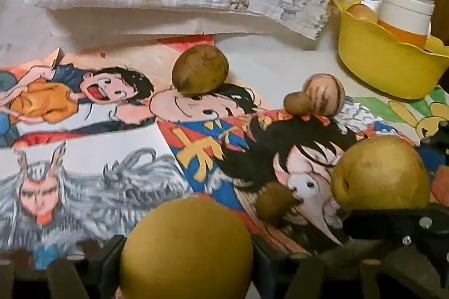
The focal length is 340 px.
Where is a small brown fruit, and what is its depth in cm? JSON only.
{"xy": [275, 201], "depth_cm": 22.8}
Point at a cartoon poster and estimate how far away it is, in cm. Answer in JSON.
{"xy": [58, 98], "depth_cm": 32.2}
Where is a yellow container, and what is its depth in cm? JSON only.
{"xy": [406, 71], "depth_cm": 37.3}
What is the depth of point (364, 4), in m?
0.414
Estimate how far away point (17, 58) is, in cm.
34.9
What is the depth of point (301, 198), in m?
0.258
